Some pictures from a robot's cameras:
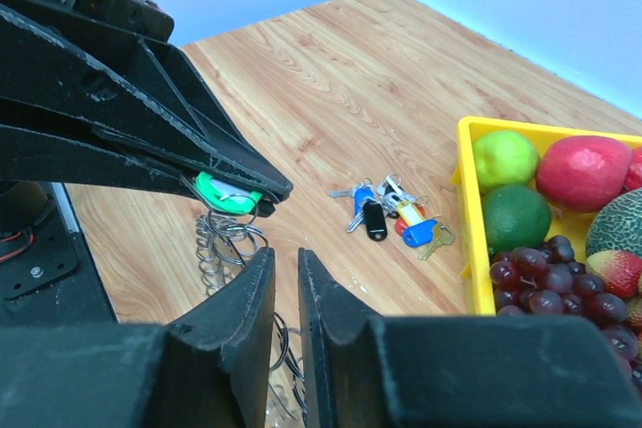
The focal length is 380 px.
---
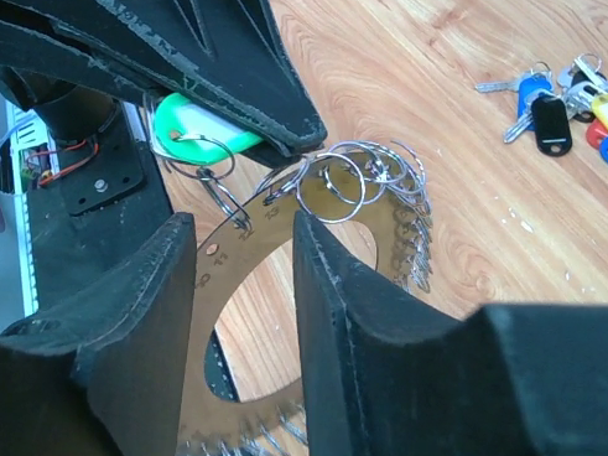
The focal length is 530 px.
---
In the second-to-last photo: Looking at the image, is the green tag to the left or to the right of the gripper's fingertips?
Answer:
left
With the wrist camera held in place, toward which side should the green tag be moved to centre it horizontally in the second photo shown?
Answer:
right
